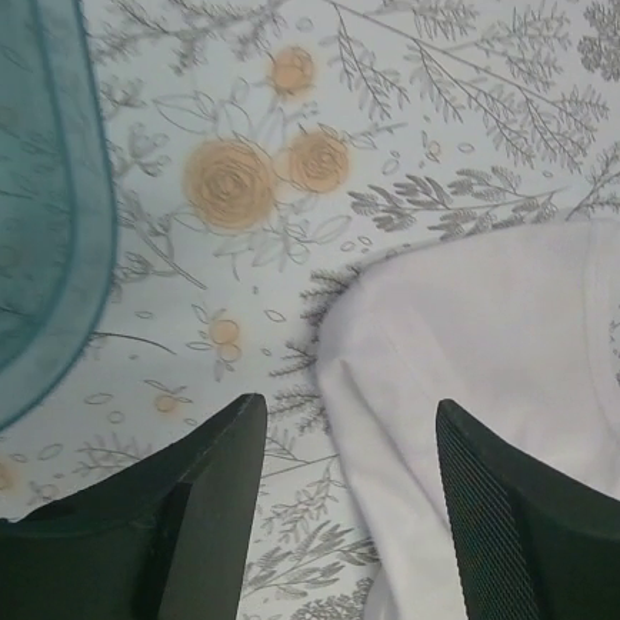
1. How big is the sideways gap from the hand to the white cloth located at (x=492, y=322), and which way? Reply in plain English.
For the white cloth: 7.4cm to the right.
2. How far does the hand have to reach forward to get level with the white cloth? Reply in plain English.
It's 11.2cm.
